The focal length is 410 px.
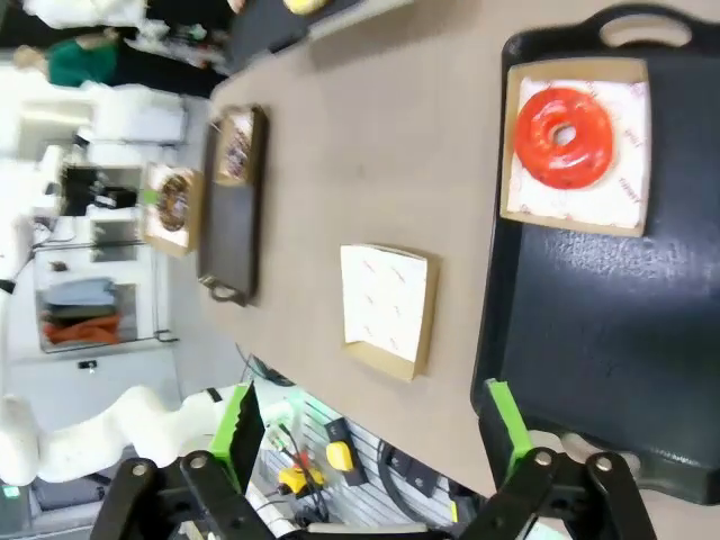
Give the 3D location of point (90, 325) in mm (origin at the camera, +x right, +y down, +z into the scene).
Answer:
(-2569, 432, 3201)

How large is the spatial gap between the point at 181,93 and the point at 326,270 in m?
2.466

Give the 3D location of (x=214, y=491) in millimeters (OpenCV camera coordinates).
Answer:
(-34, 47, 79)

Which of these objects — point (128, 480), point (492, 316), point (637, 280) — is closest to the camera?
point (128, 480)

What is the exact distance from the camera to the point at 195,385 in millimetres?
3505

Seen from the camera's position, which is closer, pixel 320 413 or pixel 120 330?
pixel 320 413

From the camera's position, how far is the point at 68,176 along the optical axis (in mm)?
497

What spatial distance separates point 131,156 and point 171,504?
420.3 cm

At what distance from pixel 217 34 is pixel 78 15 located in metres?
1.040

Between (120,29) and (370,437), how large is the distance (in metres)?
2.559

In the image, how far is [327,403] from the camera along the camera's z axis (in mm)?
607

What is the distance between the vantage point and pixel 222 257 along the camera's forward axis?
0.861 meters

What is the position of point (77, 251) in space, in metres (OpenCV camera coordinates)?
(-2.726, -0.264, 3.184)

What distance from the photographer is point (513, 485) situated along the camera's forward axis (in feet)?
0.263

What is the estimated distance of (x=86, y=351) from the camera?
324.5 cm

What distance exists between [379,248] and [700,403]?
375 mm

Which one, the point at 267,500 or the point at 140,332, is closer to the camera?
the point at 267,500

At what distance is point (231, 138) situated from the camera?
0.740 meters

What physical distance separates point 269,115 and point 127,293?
3.632 metres

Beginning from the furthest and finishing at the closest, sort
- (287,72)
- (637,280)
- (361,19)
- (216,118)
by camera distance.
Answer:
(216,118) > (287,72) > (361,19) > (637,280)

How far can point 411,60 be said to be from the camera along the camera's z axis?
44.7cm

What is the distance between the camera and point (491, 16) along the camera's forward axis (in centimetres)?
36.2

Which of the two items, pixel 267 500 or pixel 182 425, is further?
pixel 267 500
